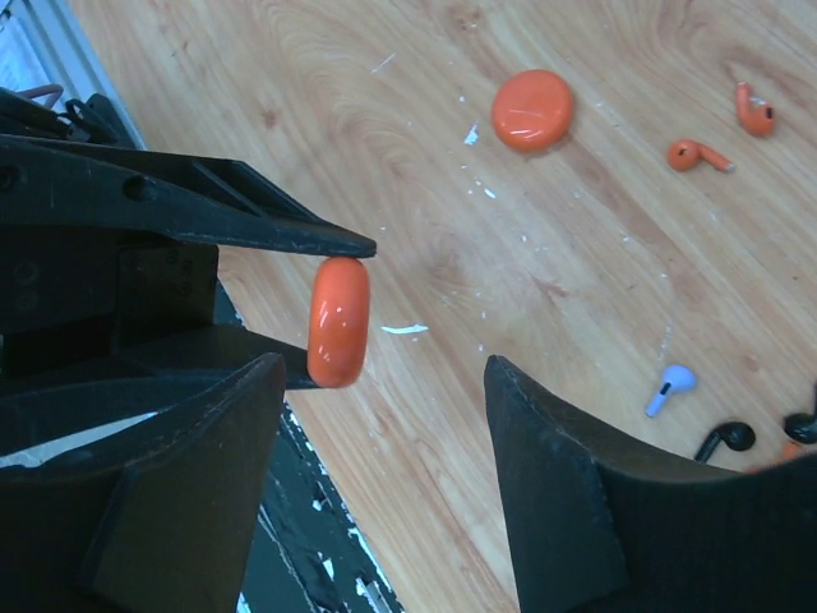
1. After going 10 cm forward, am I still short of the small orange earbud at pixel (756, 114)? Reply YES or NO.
YES
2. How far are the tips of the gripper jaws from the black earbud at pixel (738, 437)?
21.2 cm
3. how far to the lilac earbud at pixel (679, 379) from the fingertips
19.3 cm
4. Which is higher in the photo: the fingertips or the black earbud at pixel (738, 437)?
The fingertips
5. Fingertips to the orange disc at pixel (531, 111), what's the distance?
21.6 cm
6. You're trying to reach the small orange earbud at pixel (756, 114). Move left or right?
Right
